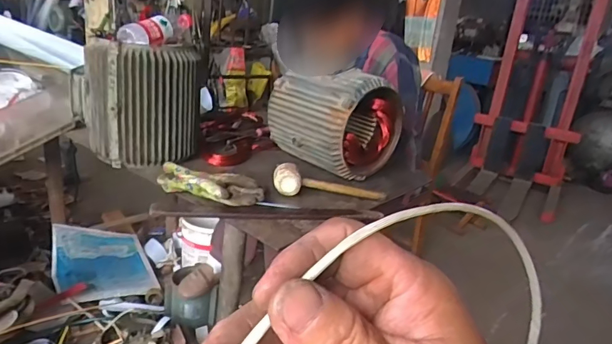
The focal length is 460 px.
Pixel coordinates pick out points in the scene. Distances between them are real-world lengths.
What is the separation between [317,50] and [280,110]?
59.4 centimetres

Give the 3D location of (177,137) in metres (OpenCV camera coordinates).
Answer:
(-0.307, -0.083, 1.090)

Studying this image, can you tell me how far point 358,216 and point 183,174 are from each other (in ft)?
1.263

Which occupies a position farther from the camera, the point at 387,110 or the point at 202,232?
the point at 202,232

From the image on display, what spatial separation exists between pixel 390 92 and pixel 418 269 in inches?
40.18

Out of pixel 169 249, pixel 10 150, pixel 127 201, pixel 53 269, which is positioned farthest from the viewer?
pixel 127 201

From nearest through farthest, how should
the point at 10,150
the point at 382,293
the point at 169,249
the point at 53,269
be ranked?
1. the point at 382,293
2. the point at 10,150
3. the point at 53,269
4. the point at 169,249

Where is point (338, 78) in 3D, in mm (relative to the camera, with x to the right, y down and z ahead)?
(82, -235, 1145)

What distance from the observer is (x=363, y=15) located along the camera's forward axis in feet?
5.050

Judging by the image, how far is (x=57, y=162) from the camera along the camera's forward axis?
150.1 cm

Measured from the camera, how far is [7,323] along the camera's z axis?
1037mm

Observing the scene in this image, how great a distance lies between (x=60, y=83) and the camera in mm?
1246

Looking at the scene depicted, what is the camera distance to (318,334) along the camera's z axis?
5.96 inches

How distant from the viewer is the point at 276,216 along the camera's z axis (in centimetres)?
90.5

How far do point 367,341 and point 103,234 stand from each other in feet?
5.614

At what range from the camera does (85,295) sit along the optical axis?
146.1 centimetres

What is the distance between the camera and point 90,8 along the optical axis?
1508mm

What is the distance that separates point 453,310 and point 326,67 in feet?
5.026

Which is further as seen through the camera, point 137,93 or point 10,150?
point 10,150

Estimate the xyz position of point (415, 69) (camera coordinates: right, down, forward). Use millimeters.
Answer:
(354, -334, 1482)

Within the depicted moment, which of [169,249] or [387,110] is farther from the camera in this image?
[169,249]

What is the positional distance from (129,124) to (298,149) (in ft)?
1.365

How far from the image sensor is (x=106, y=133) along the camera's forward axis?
102.3 cm
